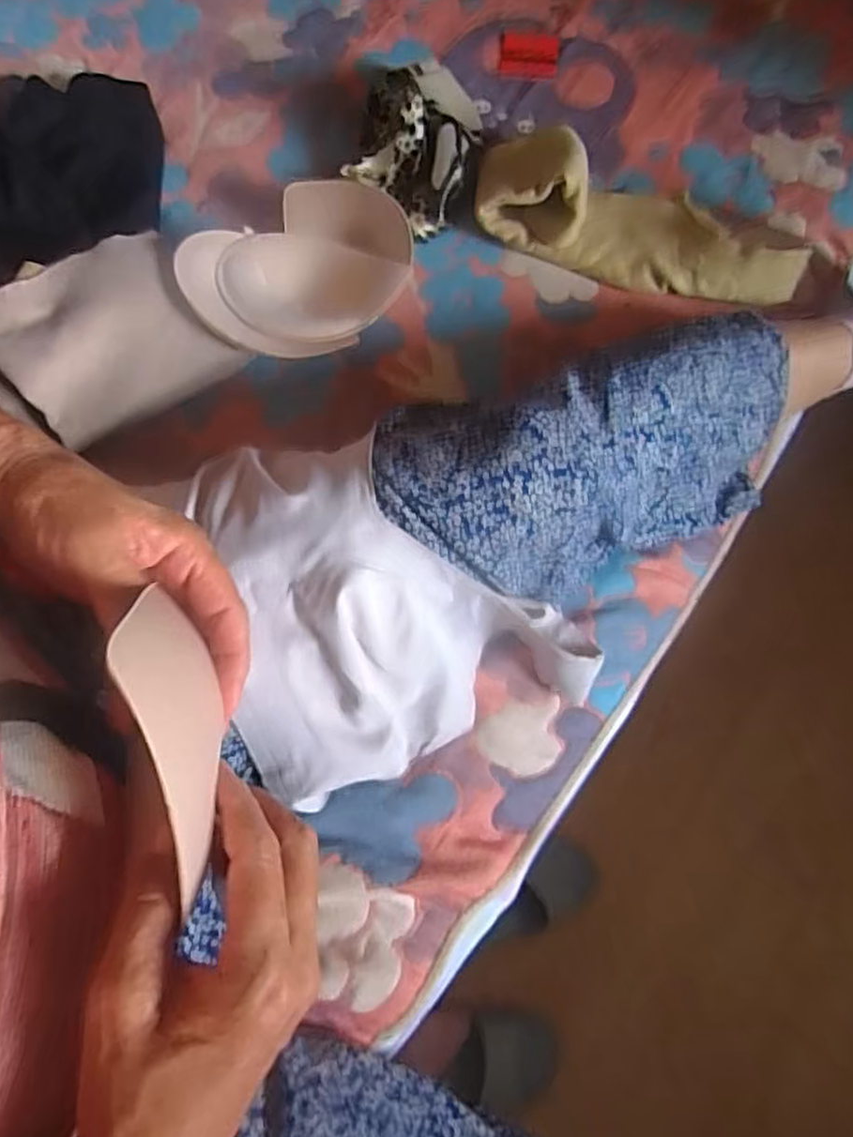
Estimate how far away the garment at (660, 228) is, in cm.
59.5
